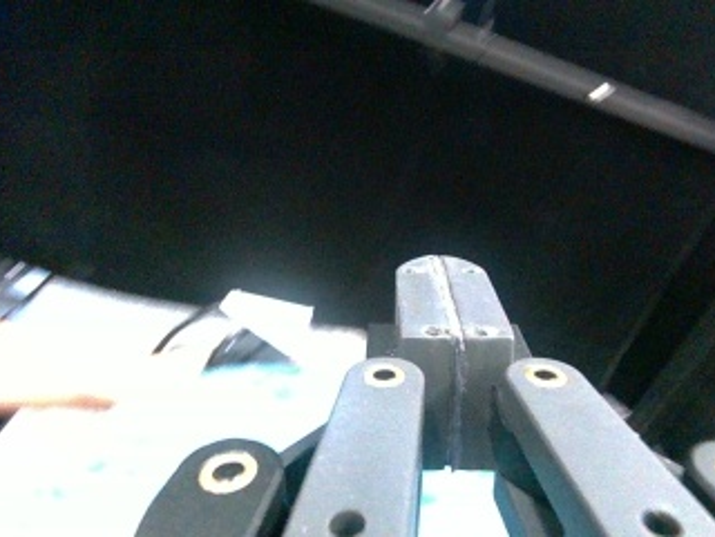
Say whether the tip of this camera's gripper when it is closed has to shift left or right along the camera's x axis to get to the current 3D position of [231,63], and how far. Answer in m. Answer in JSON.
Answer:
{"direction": "left", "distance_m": 0.294}

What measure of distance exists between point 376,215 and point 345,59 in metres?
0.374

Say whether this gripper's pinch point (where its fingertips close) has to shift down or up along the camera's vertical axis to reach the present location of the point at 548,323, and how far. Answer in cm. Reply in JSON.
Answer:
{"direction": "down", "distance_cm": 15.0}

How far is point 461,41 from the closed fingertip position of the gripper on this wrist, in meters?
1.007

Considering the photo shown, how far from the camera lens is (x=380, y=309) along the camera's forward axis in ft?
4.489

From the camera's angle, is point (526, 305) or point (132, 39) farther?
point (526, 305)

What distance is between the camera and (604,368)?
141.4 centimetres

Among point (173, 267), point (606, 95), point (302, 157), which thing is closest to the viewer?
point (606, 95)

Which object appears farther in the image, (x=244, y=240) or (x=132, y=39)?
(x=244, y=240)

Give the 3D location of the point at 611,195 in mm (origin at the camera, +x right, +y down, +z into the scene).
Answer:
(629, -181, 1154)

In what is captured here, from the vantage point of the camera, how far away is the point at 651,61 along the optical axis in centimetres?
100.8

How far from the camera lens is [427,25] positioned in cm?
97.5

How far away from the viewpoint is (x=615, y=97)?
1.015m

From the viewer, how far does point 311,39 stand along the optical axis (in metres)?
1.048

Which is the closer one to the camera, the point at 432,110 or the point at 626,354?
the point at 432,110

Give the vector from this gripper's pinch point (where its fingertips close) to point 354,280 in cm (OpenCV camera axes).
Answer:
(-2.4, 2.7, 121.8)

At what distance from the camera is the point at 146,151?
1.209 m

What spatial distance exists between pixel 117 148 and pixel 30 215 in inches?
12.81

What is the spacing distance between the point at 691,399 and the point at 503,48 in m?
1.131

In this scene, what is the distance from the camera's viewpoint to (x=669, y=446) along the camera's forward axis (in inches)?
54.84

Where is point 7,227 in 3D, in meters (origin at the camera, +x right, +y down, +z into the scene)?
(-0.910, -0.108, 1.338)

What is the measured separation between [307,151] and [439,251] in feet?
1.377

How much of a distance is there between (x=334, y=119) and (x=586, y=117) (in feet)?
1.899

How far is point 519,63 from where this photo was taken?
3.247ft

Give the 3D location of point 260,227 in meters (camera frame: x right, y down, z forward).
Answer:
(-0.248, -0.107, 1.279)

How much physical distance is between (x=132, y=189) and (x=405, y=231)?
693 mm

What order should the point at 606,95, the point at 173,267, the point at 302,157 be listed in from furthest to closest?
the point at 173,267
the point at 302,157
the point at 606,95
